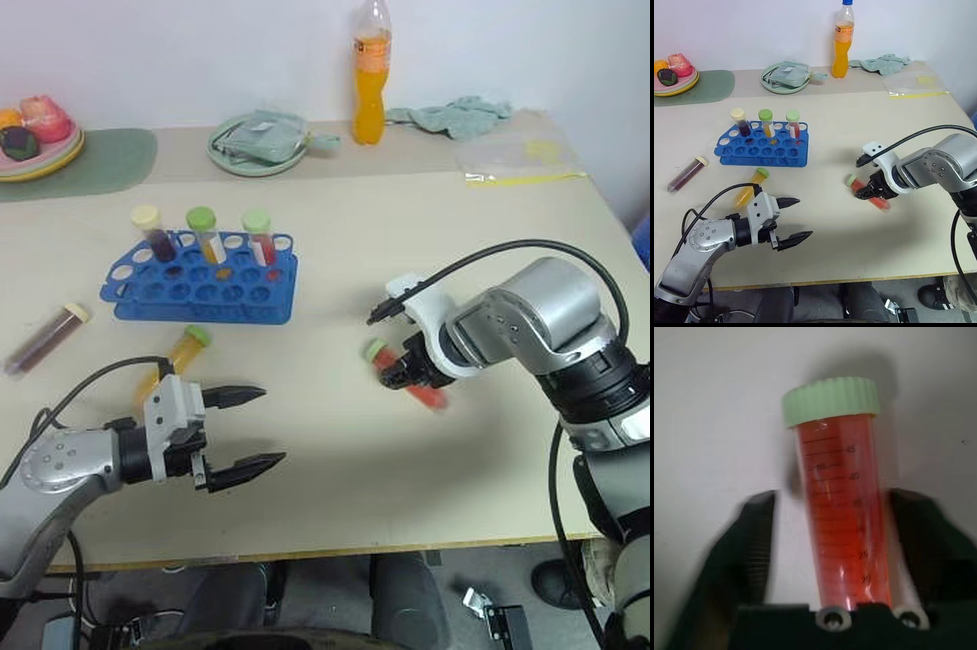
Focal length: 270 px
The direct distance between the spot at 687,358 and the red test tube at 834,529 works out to 99 millimetres.
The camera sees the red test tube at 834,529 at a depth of 93 millimetres.
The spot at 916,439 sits 104 millimetres from the camera.
